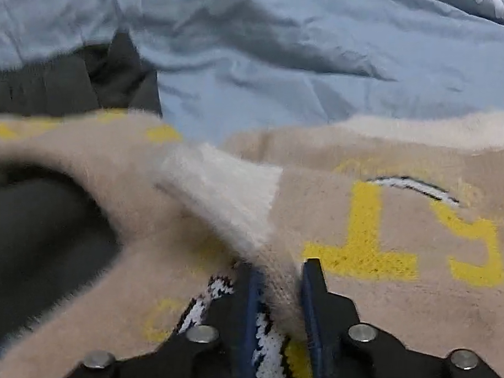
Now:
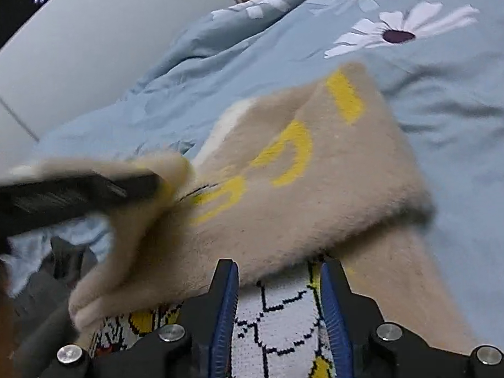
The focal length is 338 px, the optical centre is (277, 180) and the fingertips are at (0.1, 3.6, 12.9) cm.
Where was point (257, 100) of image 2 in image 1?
out of view
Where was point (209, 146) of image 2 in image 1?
[462, 136]
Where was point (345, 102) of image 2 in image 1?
out of view
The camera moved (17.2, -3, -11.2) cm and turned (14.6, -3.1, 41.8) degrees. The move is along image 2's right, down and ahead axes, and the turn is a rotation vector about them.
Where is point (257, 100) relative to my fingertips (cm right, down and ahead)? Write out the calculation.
Match in image 1: out of view, so can't triangulate
Depth by eye ~ 32.1 cm
Right of the camera = (x - centre x) * depth / focal length = (257 - 277) * 32.1 / 338 = -1.9 cm
Down from the camera = (y - centre y) * depth / focal length = (100 - 180) * 32.1 / 338 = -7.6 cm
Offset = (right, down, depth) - fingertips = (-1.9, -7.6, 32.1) - (0.1, 3.6, 12.9) = (-2.0, -11.2, 19.2) cm
Between the fingers? no
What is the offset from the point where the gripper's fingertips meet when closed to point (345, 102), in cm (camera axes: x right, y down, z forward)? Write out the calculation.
Match in image 1: out of view, so can't triangulate
Depth by eye ~ 24.1 cm
Right of the camera ~ 5.0 cm
Down from the camera ~ -5.7 cm
Offset = (right, down, depth) - fingertips = (5.0, -5.7, 24.1) - (0.1, 3.6, 12.9) = (4.9, -9.3, 11.2) cm
Between the fingers? no
